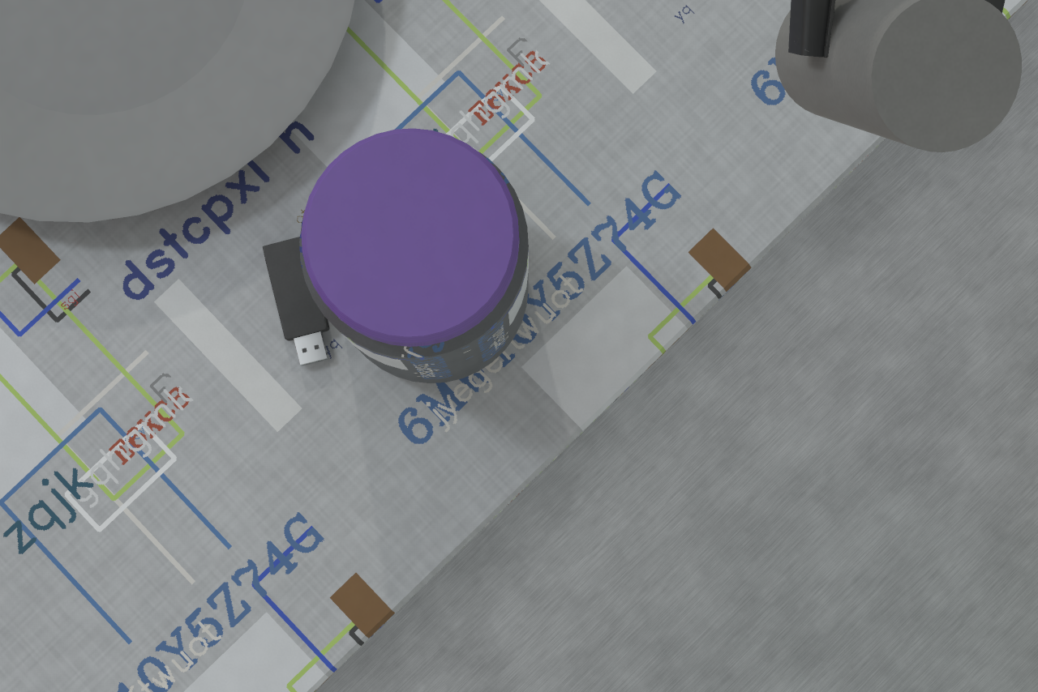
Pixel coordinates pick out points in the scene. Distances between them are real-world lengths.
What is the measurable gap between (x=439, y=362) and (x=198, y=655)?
0.587 ft

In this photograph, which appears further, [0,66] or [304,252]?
[0,66]

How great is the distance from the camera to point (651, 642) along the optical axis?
1583mm

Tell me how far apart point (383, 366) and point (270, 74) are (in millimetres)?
139

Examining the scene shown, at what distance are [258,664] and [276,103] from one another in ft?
0.771

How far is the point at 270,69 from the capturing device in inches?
26.21

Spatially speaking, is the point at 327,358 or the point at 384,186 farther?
the point at 327,358

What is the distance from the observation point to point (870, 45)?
1.021ft

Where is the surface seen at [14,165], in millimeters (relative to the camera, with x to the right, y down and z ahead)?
(-213, -76, 661)

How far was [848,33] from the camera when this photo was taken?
32.4 cm

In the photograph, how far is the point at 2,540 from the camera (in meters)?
0.659

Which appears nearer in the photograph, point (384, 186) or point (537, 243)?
point (384, 186)

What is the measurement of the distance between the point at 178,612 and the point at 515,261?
0.763 feet

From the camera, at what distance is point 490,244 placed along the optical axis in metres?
0.535

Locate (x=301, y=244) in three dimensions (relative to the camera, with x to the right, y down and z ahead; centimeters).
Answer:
(-7.7, -3.6, 55.5)

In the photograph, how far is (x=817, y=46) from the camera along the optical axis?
13.06 inches

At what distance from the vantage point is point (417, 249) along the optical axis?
53.5 centimetres
